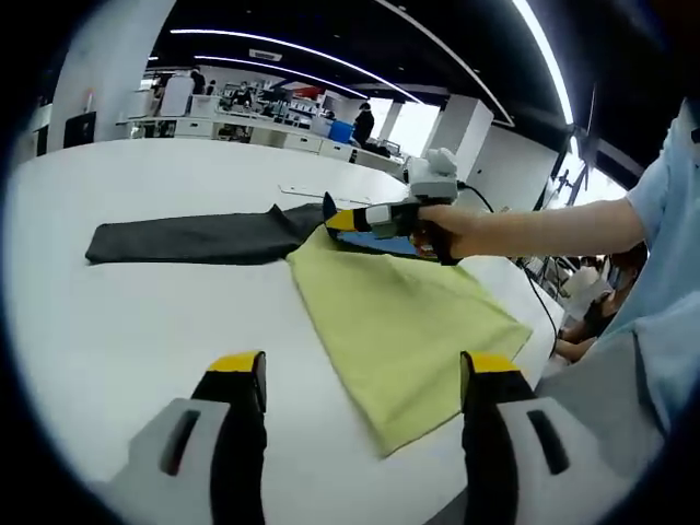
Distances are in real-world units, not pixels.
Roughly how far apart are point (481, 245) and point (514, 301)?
28.1cm

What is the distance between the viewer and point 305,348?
0.19 meters

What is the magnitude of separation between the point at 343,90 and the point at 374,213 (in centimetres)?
730.4

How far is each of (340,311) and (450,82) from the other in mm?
5065

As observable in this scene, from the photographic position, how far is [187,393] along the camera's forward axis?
10.8cm

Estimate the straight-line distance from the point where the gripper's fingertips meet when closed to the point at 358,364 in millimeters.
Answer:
83

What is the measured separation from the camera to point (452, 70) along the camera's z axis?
111.55 inches

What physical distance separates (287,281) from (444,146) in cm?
472.3

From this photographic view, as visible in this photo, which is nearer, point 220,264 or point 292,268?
point 220,264

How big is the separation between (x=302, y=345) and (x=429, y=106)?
251.19 inches

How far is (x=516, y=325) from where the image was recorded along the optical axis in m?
0.34

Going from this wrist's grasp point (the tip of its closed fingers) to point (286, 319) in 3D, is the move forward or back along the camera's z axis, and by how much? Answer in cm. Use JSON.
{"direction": "forward", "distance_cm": 8.5}

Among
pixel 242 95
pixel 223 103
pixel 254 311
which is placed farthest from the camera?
pixel 242 95

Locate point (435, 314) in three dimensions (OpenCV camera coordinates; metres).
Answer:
(0.103, 0.079, 0.298)

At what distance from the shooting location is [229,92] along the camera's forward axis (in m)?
4.14

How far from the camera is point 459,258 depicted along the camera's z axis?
0.30 m

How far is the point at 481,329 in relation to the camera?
303 millimetres

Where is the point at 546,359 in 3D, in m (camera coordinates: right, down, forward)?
(0.337, 0.187, 0.286)

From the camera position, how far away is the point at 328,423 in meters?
0.14

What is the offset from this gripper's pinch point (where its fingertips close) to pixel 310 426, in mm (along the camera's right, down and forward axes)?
(-34, 72, 7)

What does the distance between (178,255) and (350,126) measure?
107.26 inches

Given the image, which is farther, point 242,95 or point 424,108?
point 424,108

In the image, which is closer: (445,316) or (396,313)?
(396,313)

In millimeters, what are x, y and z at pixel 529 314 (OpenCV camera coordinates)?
(388, 133, 413)

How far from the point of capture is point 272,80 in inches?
189.05

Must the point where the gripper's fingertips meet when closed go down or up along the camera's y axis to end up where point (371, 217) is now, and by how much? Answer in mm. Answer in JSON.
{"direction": "up", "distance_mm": 101}

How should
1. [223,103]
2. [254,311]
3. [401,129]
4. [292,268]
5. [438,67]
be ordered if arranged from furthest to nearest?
1. [401,129]
2. [223,103]
3. [438,67]
4. [292,268]
5. [254,311]
